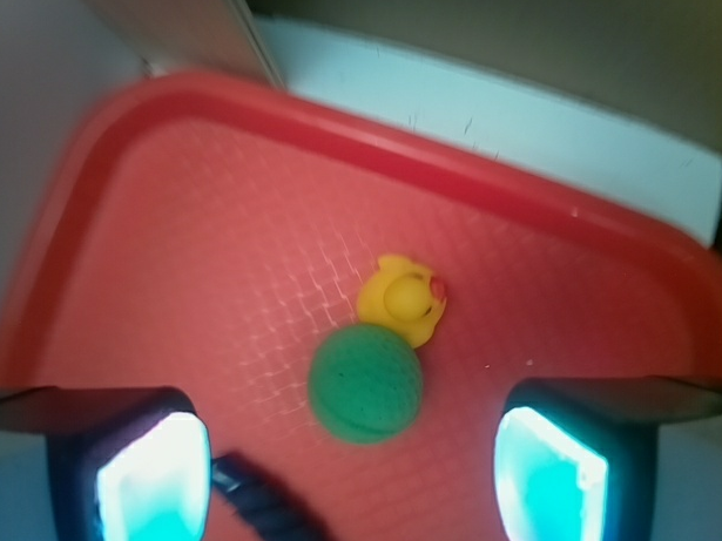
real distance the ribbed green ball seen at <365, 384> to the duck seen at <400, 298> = 3 cm
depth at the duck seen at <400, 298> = 13 cm
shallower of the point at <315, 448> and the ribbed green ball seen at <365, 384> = the ribbed green ball seen at <365, 384>
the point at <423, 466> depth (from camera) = 15 cm
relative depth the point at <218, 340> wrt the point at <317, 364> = 4 cm
